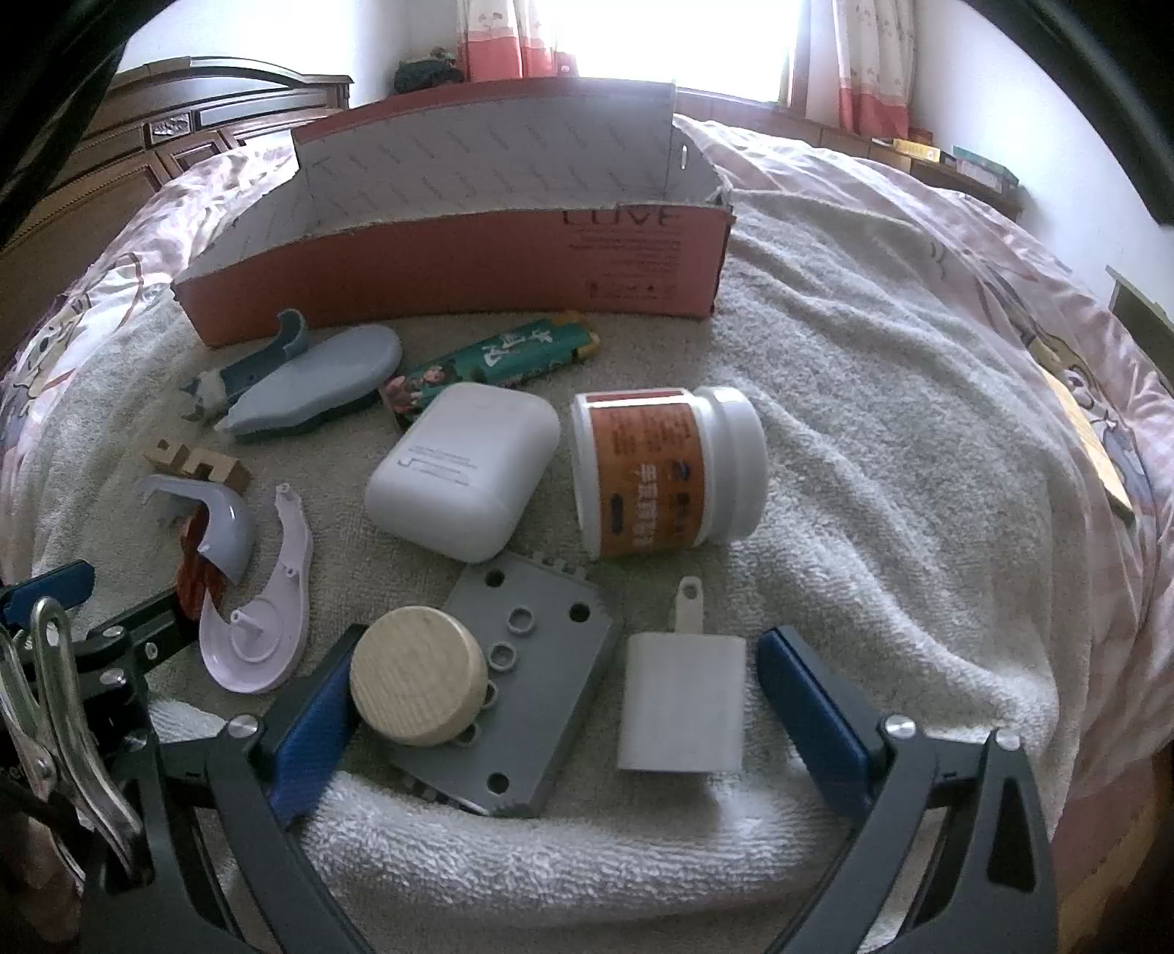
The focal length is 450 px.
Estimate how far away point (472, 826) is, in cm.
7.0
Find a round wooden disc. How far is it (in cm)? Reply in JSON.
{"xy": [417, 667], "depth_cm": 8.6}
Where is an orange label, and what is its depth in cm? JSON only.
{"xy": [650, 459], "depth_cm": 9.2}
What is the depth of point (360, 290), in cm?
16.5
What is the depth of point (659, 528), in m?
0.10
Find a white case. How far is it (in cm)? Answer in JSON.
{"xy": [454, 488], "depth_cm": 10.6}
